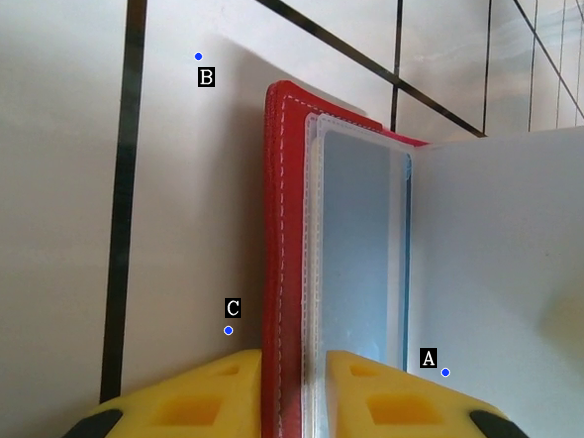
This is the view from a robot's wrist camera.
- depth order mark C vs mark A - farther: Mark A
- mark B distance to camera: 8.7 cm
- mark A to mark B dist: 11.9 cm
